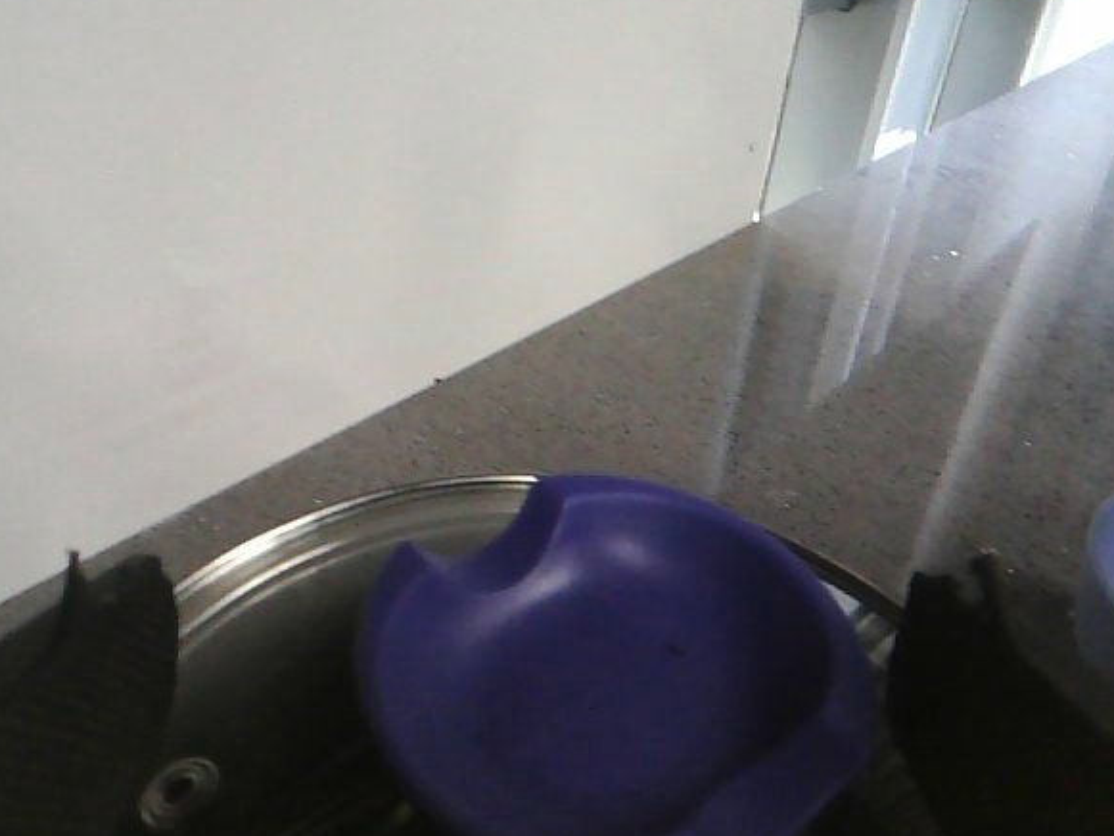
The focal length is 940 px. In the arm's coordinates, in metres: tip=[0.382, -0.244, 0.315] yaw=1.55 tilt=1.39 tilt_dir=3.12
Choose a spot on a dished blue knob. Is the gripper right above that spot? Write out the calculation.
Dished blue knob: pixel (658, 633)
Going straight down, the gripper lands at: (539, 643)
Error right in the picture ≈ 0.015 m
Error up in the picture ≈ 0.001 m
Picture right, in the arm's axes = (cos(yaw), sin(yaw)) = (cos(1.55), sin(1.55)) = (0.021, 1.000)
Picture up, in the arm's axes = (-sin(yaw), cos(yaw)) = (-1.000, 0.021)
Move = error right × picture right + error up × picture up = 0.015 × (0.021, 1.000) + 0.001 × (-1.000, 0.021) = (-0.001, 0.015) m
New position = tip + move = (0.382, -0.244) + (-0.001, 0.015) = (0.381, -0.229) m
Length of the move = √((-0.001)² + 0.015²) = 0.015 m
Lined up (within 0.02 m)? 0.015 < 0.02, so yes
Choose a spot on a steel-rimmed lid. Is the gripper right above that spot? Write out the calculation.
Steel-rimmed lid: pixel (296, 576)
Going straight down, the gripper lands at: (539, 643)
Error right in the picture ≈ -0.045 m
Error up in the picture ≈ 0.057 m
Picture right, in the arm's axes = (cos(yaw), sin(yaw)) = (cos(1.55), sin(1.55)) = (0.021, 1.000)
Picture up, in the arm's axes = (-sin(yaw), cos(yaw)) = (-1.000, 0.021)
Move = error right × picture right + error up × picture up = -0.045 × (0.021, 1.000) + 0.057 × (-1.000, 0.021) = (-0.058, -0.044) m
New position = tip + move = (0.382, -0.244) + (-0.058, -0.044) = (0.324, -0.288) m
Length of the move = √((-0.058)² + (-0.044)²) = 0.073 m
Lined up (within 0.02 m)? 0.073 ≥ 0.02, so no
